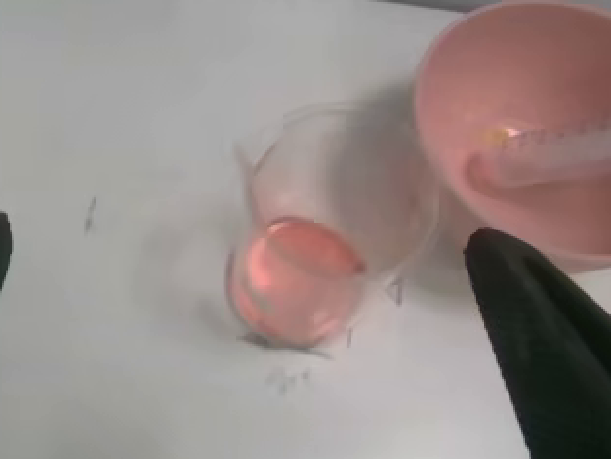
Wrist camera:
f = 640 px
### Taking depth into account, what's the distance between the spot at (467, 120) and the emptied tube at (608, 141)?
0.073 m

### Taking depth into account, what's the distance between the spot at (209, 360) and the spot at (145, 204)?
0.097 m

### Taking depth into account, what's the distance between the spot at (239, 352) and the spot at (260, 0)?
0.239 m

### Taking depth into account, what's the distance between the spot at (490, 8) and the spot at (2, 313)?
0.300 m

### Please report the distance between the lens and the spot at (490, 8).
0.357 m

